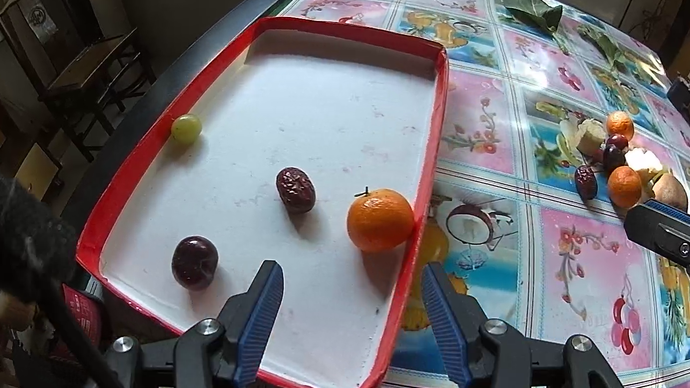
For the green grape, the stationary target, which direction must the red-rimmed white tray at 343,103 be moved horizontally in the image?

left

Up or down: where is the red-rimmed white tray at 343,103 in the image relative to the orange at 379,215?

up

depth relative to the camera, the orange at 379,215 vs the red-rimmed white tray at 343,103: farther or closer?

closer

The dark fruit at 195,258 stays where it is. Does the orange at 379,215 need to be moved left or right to reach it?

left

